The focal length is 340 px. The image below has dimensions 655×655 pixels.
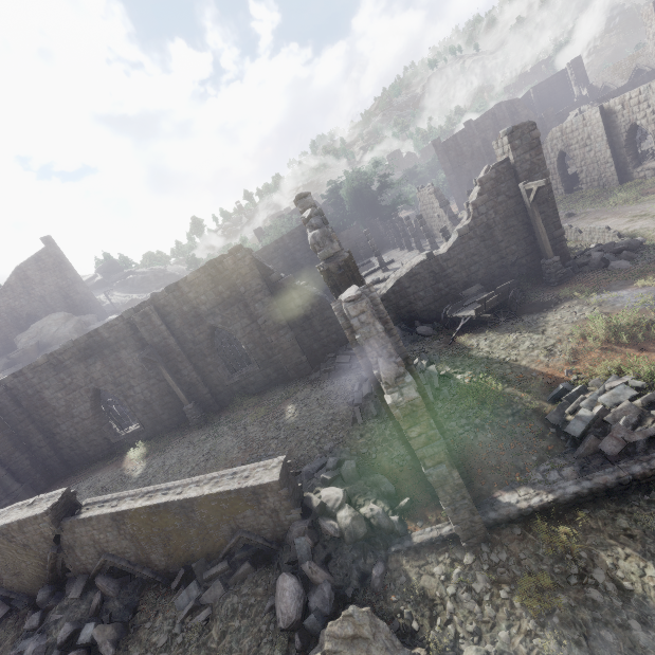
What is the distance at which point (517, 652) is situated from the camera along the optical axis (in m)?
5.85

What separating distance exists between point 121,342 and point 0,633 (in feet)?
37.4

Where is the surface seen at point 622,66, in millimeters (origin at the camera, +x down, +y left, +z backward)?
(-30793, -34776, -40249)

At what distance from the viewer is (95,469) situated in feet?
58.9

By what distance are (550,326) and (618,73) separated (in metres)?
49.8

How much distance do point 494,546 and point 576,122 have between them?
32.5 m

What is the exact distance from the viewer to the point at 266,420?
48.5ft

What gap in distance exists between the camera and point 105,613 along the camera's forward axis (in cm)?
894

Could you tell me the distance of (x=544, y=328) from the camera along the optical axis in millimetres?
12260

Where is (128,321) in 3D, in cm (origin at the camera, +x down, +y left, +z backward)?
(-32, 1021, -1728)

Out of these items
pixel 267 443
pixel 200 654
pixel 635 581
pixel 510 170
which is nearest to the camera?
pixel 635 581

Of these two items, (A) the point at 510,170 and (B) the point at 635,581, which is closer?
(B) the point at 635,581

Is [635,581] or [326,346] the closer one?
[635,581]

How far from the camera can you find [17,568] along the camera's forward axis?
9.73 meters

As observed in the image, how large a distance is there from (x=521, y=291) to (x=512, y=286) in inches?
17.0

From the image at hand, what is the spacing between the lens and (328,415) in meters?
13.0

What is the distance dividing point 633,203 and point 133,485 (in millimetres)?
30984

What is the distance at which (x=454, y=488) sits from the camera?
22.7ft

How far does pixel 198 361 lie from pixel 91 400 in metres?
6.36

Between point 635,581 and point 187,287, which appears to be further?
point 187,287

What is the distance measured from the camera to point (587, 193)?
27.4 metres

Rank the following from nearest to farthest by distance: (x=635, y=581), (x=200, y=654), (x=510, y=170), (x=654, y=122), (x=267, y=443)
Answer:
1. (x=635, y=581)
2. (x=200, y=654)
3. (x=267, y=443)
4. (x=510, y=170)
5. (x=654, y=122)

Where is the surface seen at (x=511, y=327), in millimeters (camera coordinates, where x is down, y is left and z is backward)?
(3, -7254, -13412)
